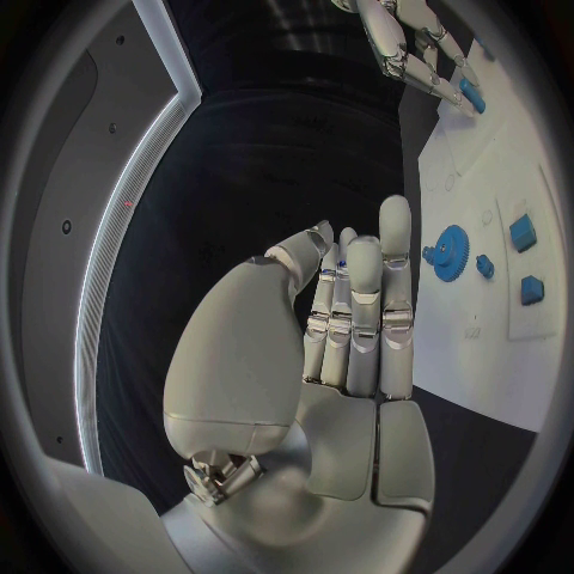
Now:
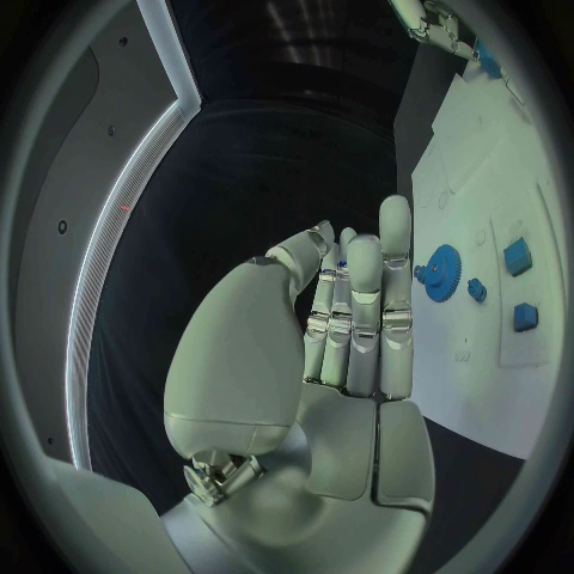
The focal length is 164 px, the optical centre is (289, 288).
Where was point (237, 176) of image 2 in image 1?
[241, 166]
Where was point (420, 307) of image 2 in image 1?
[428, 288]
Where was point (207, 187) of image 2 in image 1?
[211, 178]
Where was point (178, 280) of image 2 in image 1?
[185, 272]
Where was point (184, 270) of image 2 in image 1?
[191, 262]
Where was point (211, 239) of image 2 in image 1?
[216, 230]
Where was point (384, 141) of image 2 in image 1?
[388, 128]
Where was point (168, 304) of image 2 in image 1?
[175, 296]
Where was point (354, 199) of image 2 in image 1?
[360, 185]
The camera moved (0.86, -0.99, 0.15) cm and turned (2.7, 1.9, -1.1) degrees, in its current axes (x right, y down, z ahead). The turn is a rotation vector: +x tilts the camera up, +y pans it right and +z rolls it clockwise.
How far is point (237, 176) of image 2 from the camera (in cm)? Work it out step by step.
Same point in image 1: (241, 166)
Lens distortion: too large to triangulate
Depth ~ 78.0 cm
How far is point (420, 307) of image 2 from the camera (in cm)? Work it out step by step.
Same point in image 1: (428, 288)
Lens distortion: too large to triangulate
Depth ~ 21.0 cm
